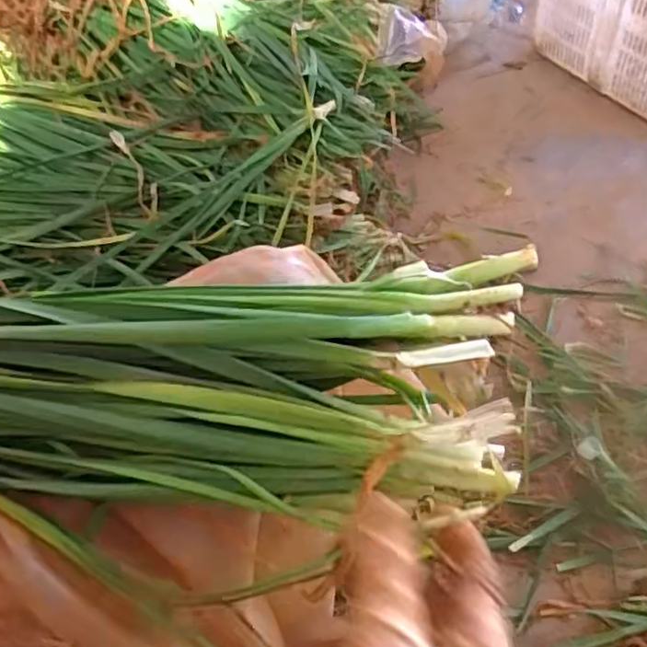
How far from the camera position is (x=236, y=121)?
70.9 centimetres

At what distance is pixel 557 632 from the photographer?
2.029ft

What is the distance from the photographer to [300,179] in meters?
0.701

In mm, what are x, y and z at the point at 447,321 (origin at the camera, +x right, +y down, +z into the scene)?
(60, -3, 299)

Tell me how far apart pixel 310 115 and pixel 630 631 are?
1.962 feet

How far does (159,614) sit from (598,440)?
54.7cm

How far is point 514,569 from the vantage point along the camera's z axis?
0.651m

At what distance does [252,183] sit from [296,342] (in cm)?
43.9

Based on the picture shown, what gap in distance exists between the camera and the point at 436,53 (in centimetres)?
114.7

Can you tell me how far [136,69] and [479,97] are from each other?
73.8 cm

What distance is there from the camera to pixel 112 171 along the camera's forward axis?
0.703m

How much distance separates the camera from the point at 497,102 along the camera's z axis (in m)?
1.210

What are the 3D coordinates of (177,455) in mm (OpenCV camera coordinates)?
(-62, 55, 291)

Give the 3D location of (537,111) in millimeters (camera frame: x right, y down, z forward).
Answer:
(415, -413, 1181)

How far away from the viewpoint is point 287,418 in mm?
282

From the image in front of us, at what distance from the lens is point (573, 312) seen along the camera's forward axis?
33.33 inches

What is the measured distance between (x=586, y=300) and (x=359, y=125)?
0.400 m

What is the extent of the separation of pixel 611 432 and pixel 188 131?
0.589 metres
